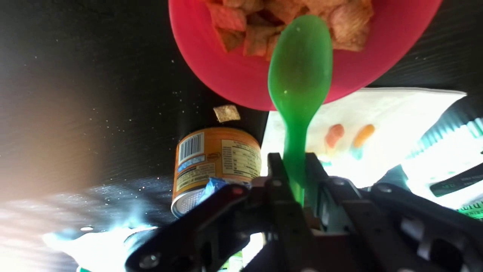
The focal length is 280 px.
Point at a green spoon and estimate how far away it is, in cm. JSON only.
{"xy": [300, 71], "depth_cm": 13.6}
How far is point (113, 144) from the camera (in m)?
0.27
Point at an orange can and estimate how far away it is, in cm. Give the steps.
Position in the image: (219, 155)
Endpoints: (173, 180), (256, 140)
Apparent size = sqrt((256 - 173)^2 + (180 - 140)^2) = 92 px
True size ≈ 8.4 cm
Depth = focal length * true size / apparent size = 280 * 8.4 / 92 = 25.6 cm
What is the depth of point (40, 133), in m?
0.25
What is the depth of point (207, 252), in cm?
9.6
